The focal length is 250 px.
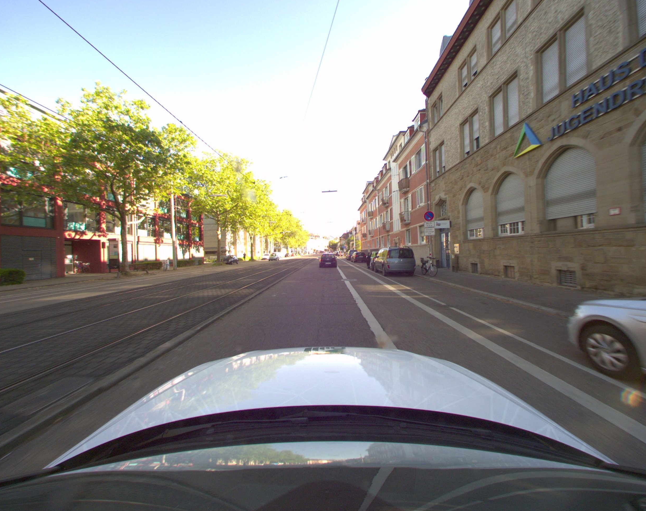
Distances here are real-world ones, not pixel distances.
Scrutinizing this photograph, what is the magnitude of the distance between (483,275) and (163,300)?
14273 millimetres

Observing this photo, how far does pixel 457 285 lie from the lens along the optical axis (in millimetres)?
10589

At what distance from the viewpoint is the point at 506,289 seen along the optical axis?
30.2 ft

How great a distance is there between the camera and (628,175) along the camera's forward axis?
6.72 meters

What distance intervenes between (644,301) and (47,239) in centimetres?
2883

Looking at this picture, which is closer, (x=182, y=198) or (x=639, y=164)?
(x=639, y=164)

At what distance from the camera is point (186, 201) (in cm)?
3325

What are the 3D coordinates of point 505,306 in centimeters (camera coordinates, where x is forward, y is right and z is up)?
(693, 492, -135)

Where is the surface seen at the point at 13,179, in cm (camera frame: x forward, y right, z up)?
(1665, -2050, 495)

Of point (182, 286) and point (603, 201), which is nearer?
point (603, 201)

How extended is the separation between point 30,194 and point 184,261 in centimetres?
1944

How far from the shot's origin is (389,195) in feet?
104

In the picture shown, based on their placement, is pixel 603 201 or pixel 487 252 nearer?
pixel 603 201

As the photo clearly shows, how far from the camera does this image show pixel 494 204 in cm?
1225

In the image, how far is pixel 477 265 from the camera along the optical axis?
13989 mm

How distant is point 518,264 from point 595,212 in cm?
355

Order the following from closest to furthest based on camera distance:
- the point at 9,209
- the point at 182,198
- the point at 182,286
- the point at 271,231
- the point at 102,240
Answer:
the point at 182,286
the point at 9,209
the point at 102,240
the point at 182,198
the point at 271,231

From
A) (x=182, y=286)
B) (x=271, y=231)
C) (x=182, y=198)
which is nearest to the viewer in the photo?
(x=182, y=286)

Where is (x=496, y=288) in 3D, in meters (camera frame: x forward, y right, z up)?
(9.44, 6.37, -1.20)

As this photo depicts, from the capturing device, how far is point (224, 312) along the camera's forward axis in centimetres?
629

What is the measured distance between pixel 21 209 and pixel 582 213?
99.9ft

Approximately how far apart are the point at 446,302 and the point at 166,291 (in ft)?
33.1

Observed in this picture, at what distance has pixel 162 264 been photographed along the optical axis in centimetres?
2582
